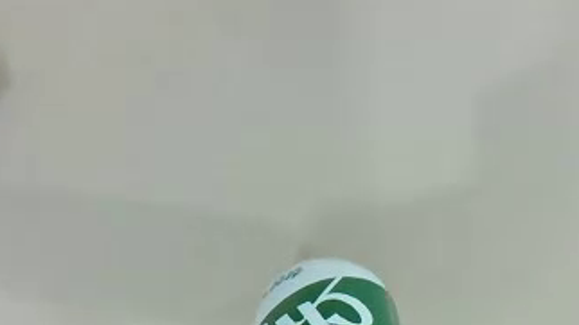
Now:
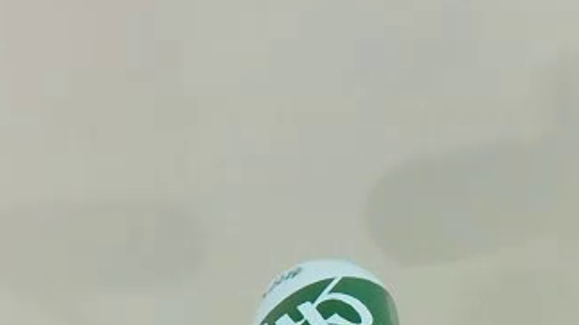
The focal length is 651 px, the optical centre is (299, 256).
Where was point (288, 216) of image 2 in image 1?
out of view
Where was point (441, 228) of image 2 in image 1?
out of view
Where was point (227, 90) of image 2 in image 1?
out of view
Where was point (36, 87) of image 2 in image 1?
out of view
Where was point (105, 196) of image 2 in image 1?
out of view
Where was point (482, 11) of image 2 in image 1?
out of view
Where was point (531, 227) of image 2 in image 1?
out of view
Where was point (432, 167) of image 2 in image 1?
out of view
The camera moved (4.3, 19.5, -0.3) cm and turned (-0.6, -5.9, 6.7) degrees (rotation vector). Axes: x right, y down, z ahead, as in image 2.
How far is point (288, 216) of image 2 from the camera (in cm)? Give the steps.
Same point in image 1: out of view, so can't triangulate
Estimated depth ≈ 33.9 cm
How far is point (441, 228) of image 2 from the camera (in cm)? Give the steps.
Same point in image 1: out of view, so can't triangulate
Estimated depth ≈ 32.6 cm
